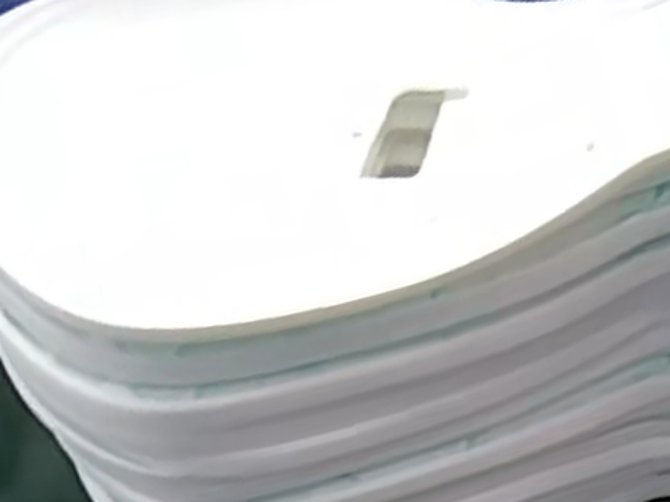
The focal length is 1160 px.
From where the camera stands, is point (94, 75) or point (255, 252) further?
point (94, 75)

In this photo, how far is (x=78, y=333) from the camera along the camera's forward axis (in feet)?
0.938

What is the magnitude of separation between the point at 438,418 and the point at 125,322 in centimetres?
9.2

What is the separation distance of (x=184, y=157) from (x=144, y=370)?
0.065 metres

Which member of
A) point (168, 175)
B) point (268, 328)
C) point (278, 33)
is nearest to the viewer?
point (268, 328)

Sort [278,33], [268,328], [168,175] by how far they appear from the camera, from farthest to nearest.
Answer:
[278,33], [168,175], [268,328]

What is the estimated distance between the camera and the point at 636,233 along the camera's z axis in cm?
28.5

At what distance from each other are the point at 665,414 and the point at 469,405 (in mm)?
63

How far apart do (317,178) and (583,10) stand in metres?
0.089

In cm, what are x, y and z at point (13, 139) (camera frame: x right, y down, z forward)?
(-8.2, -2.8, 31.8)

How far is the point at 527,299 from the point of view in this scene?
11.62 inches

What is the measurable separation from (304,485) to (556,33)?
0.476ft

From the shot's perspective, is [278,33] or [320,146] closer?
[320,146]

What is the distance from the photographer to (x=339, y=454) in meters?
0.315

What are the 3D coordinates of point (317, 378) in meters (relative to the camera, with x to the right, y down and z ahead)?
(-0.004, 0.032, 0.293)

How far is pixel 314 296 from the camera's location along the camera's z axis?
0.290 metres

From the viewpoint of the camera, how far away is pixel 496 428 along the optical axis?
1.076ft

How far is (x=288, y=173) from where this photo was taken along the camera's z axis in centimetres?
32.1

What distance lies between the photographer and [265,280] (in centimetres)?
29.3

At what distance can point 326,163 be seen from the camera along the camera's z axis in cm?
32.3

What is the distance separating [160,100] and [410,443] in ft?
0.390

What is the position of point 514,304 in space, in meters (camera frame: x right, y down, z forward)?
(0.046, 0.014, 0.296)

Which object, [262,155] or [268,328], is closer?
[268,328]
